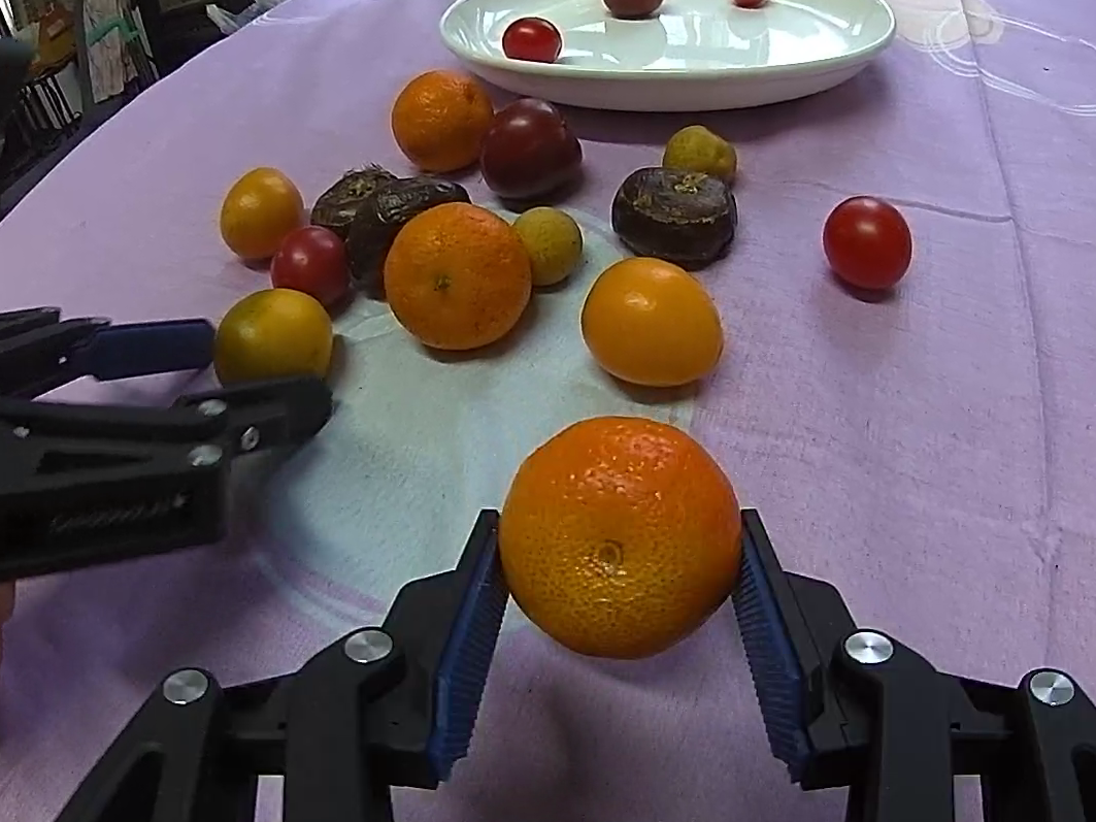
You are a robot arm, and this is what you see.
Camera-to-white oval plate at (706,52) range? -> It's roughly 31.7 cm from the lens.
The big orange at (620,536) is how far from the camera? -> 9.6 cm, roughly.
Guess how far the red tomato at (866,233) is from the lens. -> Somewhere near 18.5 cm.
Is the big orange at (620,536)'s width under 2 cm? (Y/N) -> N
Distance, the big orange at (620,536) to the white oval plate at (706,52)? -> ~30.1 cm
